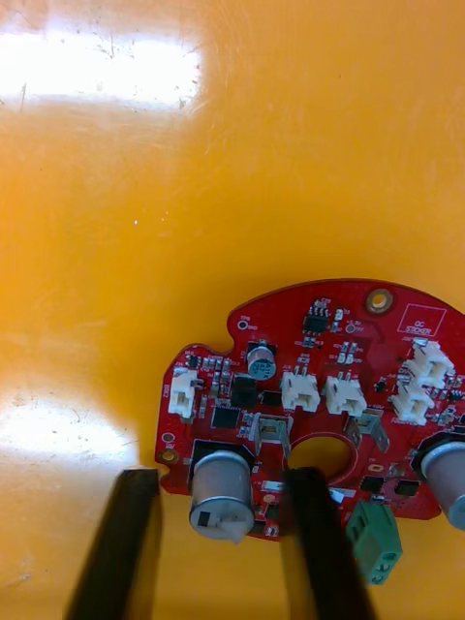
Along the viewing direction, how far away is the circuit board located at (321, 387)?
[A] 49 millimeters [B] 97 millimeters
B
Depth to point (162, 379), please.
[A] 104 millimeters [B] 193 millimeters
A
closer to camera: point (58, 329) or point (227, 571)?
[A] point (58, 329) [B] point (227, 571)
A
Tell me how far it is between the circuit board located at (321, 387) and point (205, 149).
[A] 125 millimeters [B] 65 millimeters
B
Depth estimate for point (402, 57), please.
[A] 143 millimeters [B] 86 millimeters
B
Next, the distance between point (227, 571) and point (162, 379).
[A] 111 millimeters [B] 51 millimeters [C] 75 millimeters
C
